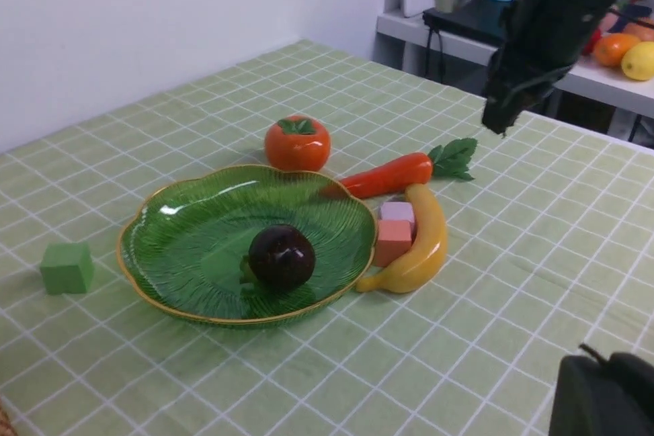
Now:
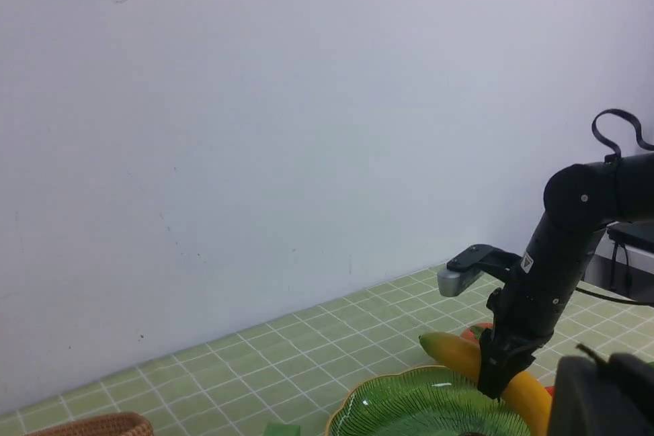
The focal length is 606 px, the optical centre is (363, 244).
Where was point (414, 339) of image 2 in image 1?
[220, 141]
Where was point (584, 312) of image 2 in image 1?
[396, 100]
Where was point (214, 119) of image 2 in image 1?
out of view
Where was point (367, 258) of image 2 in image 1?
[157, 55]
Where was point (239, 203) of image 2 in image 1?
out of view
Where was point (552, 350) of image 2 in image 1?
[363, 139]
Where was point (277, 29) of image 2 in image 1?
out of view
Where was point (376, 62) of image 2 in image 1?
out of view
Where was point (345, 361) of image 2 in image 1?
[142, 171]
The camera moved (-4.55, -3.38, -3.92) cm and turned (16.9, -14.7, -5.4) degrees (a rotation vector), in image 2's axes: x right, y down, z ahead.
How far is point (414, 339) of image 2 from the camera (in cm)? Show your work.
Same point in image 1: (220, 141)
Lens distortion: small
Corrected for the turn = (220, 141) rotated by (-16.9, 14.7, 5.4) degrees = (381, 317)
Disparity in x = 381 - 414 = -33 px
Pixels from centre = 381 - 363 = 18 px
Depth = (focal length · move right - pixels from centre · move ahead) / disparity = (606 · (-4.55) - 18 · (-3.92)) / (-33) = (-2757.3 - (-70.56)) / (-33) = -2686.74 / (-33) = 81.4 cm
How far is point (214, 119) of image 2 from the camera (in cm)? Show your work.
Same point in image 1: out of view, so can't triangulate
Estimated depth ≈ 69.8 cm
